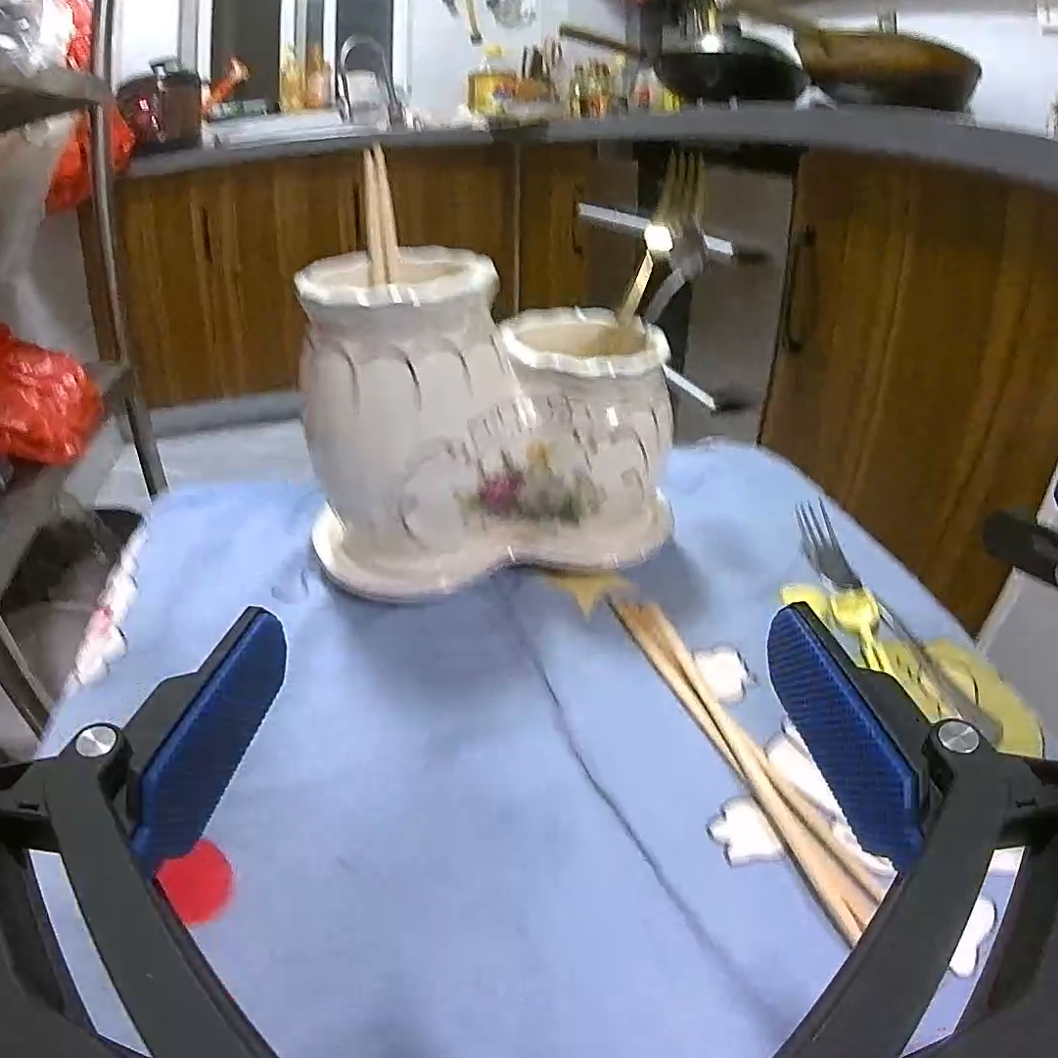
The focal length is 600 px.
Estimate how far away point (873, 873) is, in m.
0.145
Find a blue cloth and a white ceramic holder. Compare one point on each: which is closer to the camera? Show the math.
Blue cloth: pixel (460, 824), depth ≈ 17.7 cm
White ceramic holder: pixel (471, 444), depth ≈ 24.1 cm
Compare the depths: 17.7 < 24.1
Answer: blue cloth
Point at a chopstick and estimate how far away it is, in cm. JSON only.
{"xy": [830, 868], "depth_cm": 15.0}
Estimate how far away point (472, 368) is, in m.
0.235
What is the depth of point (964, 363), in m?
0.430
